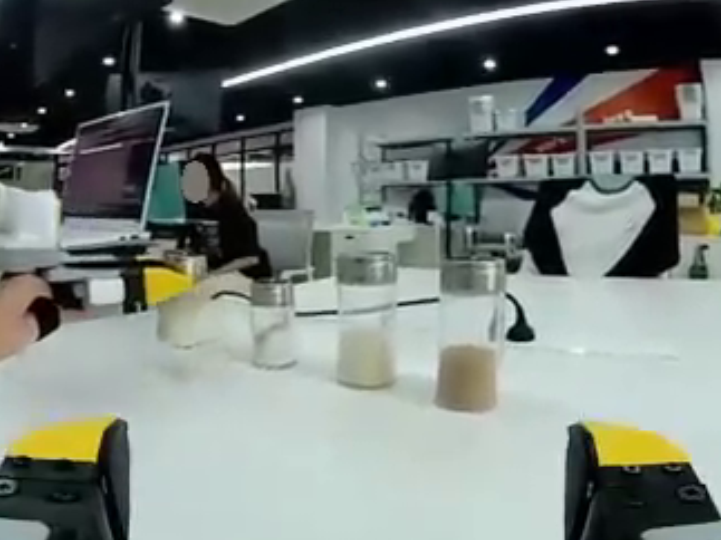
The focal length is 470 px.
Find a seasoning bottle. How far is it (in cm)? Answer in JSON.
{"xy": [474, 284], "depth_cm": 34.7}
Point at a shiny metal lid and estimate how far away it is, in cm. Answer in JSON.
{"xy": [360, 271], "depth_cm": 40.8}
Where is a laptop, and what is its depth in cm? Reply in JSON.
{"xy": [117, 148], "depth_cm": 84.6}
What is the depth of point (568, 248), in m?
1.170
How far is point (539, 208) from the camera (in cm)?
128.5
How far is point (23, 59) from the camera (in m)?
4.281
